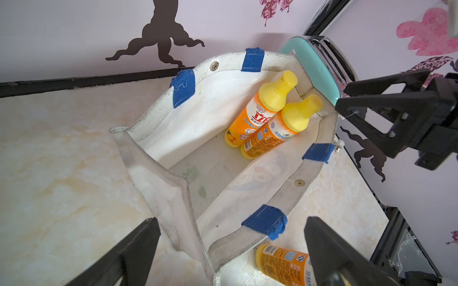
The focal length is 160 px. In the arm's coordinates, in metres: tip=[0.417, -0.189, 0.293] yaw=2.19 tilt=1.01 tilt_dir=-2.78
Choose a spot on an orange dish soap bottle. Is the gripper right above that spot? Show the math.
Orange dish soap bottle: pixel (288, 122)
Going straight down, the gripper lands at: (179, 227)
Offset right in the picture ≈ 0.146 m
Offset up in the picture ≈ 0.155 m
Picture right, in the arm's axes = (cos(yaw), sin(yaw)) = (cos(2.19), sin(2.19)) = (-0.580, 0.814)
Picture up, in the arm's axes = (-sin(yaw), cos(yaw)) = (-0.814, -0.580)
Move = offset right × picture right + offset up × picture up = 0.146 × (-0.580, 0.814) + 0.155 × (-0.814, -0.580) = (-0.211, 0.029) m
Target = tip + move = (0.417, -0.189) + (-0.211, 0.029) = (0.206, -0.160) m
Length of the move = √((-0.211)² + 0.029²) = 0.213 m
Lined up (within 0.02 m)? 0.213 ≥ 0.02, so no
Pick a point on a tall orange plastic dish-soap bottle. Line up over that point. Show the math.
Tall orange plastic dish-soap bottle: pixel (268, 101)
Going straight down, the gripper lands at: (179, 227)
Offset right in the picture ≈ 0.102 m
Offset up in the picture ≈ 0.181 m
Picture right, in the arm's axes = (cos(yaw), sin(yaw)) = (cos(2.19), sin(2.19)) = (-0.580, 0.814)
Picture up, in the arm's axes = (-sin(yaw), cos(yaw)) = (-0.814, -0.580)
Move = offset right × picture right + offset up × picture up = 0.102 × (-0.580, 0.814) + 0.181 × (-0.814, -0.580) = (-0.206, -0.022) m
Target = tip + move = (0.417, -0.189) + (-0.206, -0.022) = (0.211, -0.211) m
Length of the move = √((-0.206)² + (-0.022)²) = 0.207 m
Lined up already (within 0.02 m)? 0.207 ≥ 0.02, so no
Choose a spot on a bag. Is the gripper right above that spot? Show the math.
Bag: pixel (185, 155)
Going straight down, the gripper lands at: (179, 227)
Offset right in the picture ≈ -0.008 m, ignoring height (the point only appears right of the landing spot because of the viewpoint)
Offset up in the picture ≈ 0.140 m
Picture right, in the arm's axes = (cos(yaw), sin(yaw)) = (cos(2.19), sin(2.19)) = (-0.580, 0.814)
Picture up, in the arm's axes = (-sin(yaw), cos(yaw)) = (-0.814, -0.580)
Move = offset right × picture right + offset up × picture up = -0.008 × (-0.580, 0.814) + 0.140 × (-0.814, -0.580) = (-0.109, -0.088) m
Target = tip + move = (0.417, -0.189) + (-0.109, -0.088) = (0.308, -0.277) m
Length of the move = √((-0.109)² + (-0.088)²) = 0.140 m
Lined up (within 0.02 m)? 0.140 ≥ 0.02, so no
